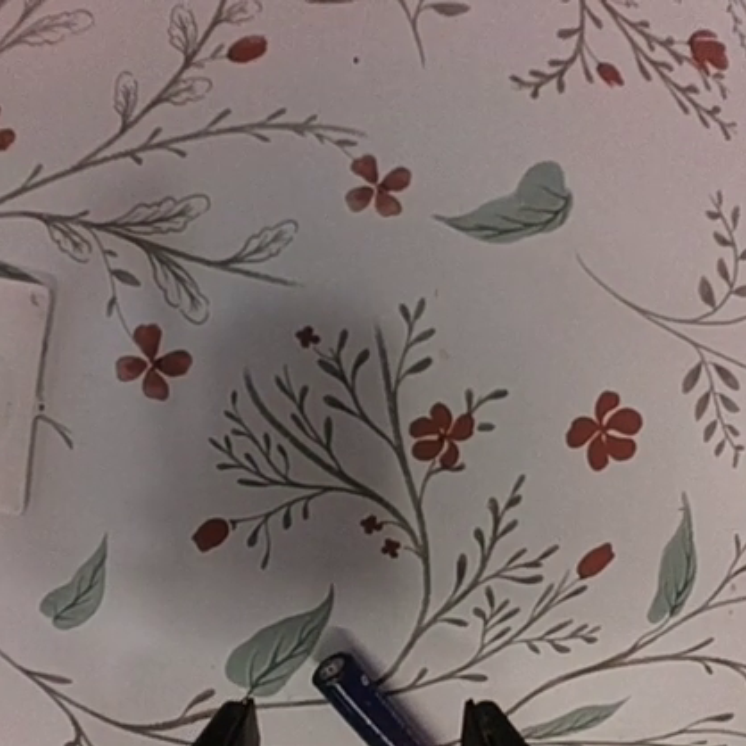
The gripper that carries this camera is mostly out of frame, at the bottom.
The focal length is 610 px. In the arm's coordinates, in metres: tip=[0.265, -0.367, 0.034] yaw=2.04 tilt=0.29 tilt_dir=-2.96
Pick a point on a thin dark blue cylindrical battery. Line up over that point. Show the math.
Thin dark blue cylindrical battery: at (341, 679)
Spot straight below the gripper: (348, 648)
Offset right in the picture ≈ -0.001 m
Offset up in the picture ≈ -0.005 m
Picture right, in the arm's axes = (cos(yaw), sin(yaw)) = (cos(2.04), sin(2.04)) = (-0.452, 0.892)
Picture up, in the arm's axes = (-sin(yaw), cos(yaw)) = (-0.892, -0.452)
Move = offset right × picture right + offset up × picture up = -0.001 × (-0.452, 0.892) + (-0.005) × (-0.892, -0.452) = (0.005, 0.001) m
Goal = tip + move = (0.265, -0.367) + (0.005, 0.001) = (0.270, -0.366) m
Length of the move = √(0.005² + 0.001²) = 0.005 m
Lined up before the move (within 0.02 m)? 0.005 < 0.02, so yes
